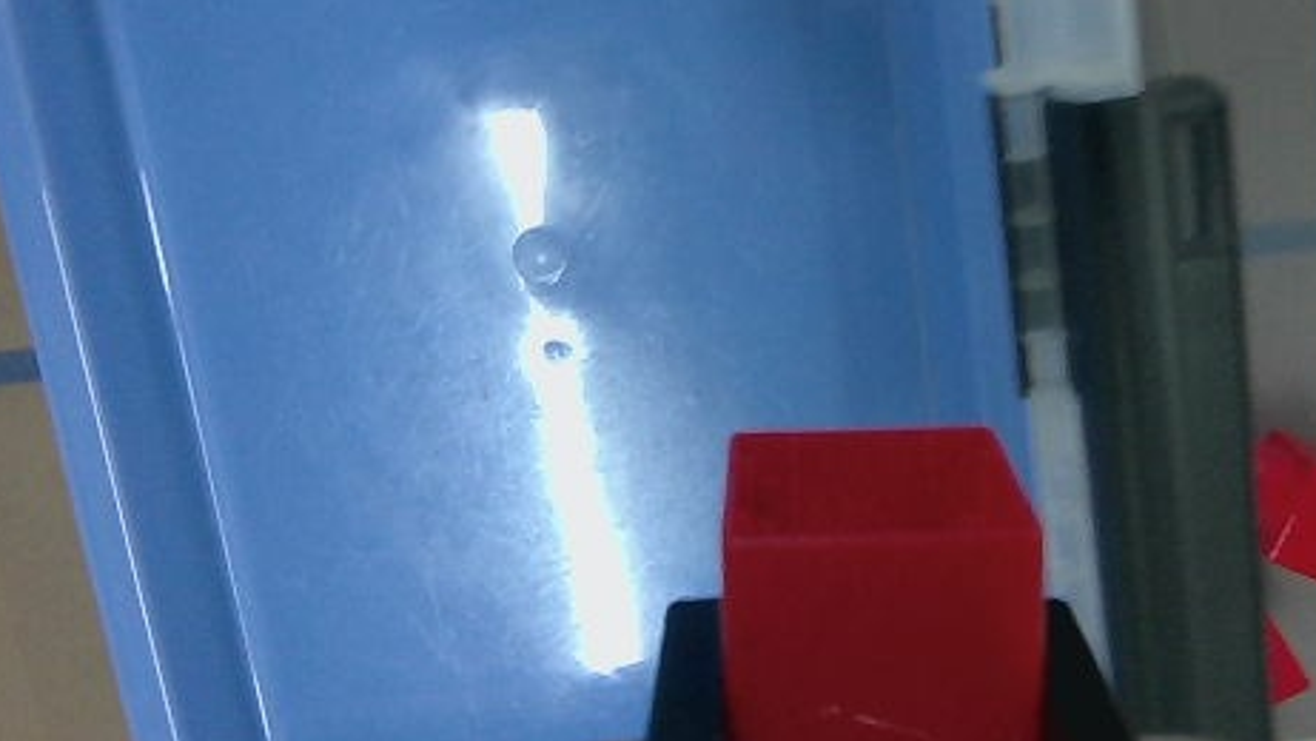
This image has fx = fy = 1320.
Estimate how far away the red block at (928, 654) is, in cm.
13.4
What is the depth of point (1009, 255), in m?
0.243
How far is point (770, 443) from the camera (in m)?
0.161
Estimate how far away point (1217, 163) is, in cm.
20.7
